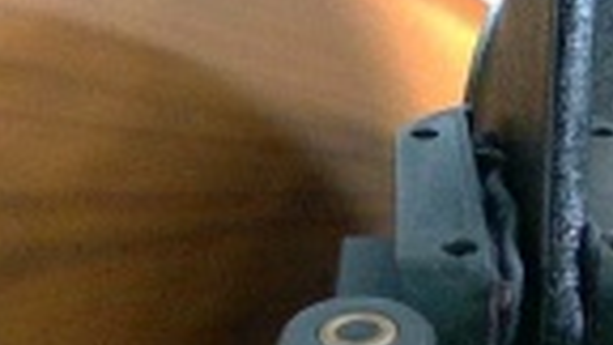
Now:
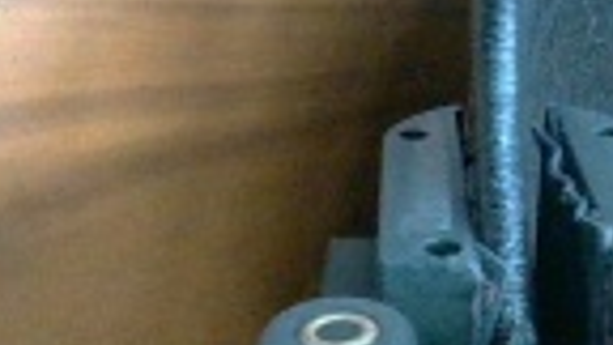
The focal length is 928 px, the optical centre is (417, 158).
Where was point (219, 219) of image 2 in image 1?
[118, 301]
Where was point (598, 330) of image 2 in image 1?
on the gripper
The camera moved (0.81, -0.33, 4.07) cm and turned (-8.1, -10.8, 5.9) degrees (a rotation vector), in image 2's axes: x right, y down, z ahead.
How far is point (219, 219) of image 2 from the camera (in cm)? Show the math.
In image 1: (118, 301)
Lens distortion: small
Without the rotation = (118, 301) rotated by (8.1, 10.8, -5.9) degrees = (313, 185)
Disparity in x = 313 − 219 = 94 px
Pixels from centre = 313 − 417 = -104 px
Depth = (focal length × move right − pixels from centre × move ahead) / disparity = (928 × 0.81 − (-104) × 4.07) / 94 = (751.68 − (-423.28)) / 94 = 1174.96 / 94 = 12.5 cm
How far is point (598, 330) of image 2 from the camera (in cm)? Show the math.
In image 1: it moves with the camera, so can't triangulate
Depth ≈ 7.8 cm
